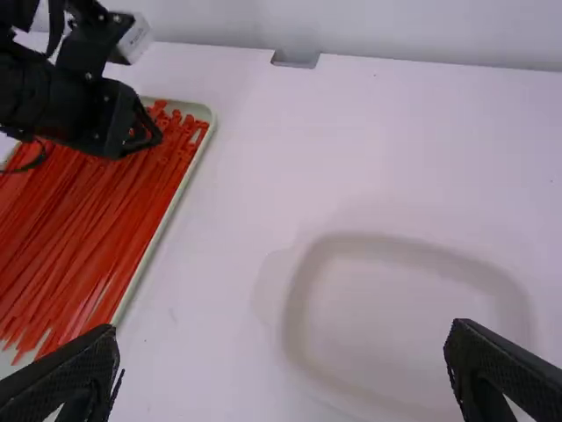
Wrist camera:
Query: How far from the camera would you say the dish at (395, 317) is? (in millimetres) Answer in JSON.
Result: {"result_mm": 298}
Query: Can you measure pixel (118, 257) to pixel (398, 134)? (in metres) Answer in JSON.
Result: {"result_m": 0.332}
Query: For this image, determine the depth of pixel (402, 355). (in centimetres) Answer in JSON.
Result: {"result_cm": 28.4}
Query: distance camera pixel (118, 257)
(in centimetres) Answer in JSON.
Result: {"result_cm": 35.9}
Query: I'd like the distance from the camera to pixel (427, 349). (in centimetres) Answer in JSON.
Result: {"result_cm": 28.3}
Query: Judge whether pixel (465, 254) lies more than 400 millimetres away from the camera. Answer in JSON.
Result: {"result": false}
